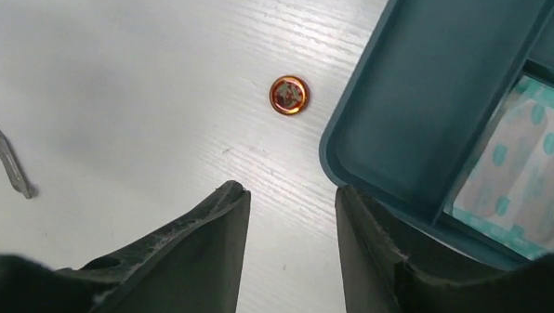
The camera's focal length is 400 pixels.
The surface at <482, 176> and the surface at <106, 80>: which one is nearer to the camera? Return JSON.
Answer: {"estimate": "surface at <482, 176>"}
Given the surface at <443, 186> and the surface at <276, 236>, return the one closer to the camera. Return JSON.
Answer: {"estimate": "surface at <443, 186>"}
What's the camera's distance to the surface at <184, 231> in centimetres? Return JSON.
Answer: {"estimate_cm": 9.5}
How far does the surface at <106, 80> sit from the surface at <184, 231> in centimetres? Return JSON.
Answer: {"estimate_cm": 24.8}
I'd like the distance from the camera to the surface at <436, 38>. I need it in centimetres. Return JSON.
Answer: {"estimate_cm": 23.3}
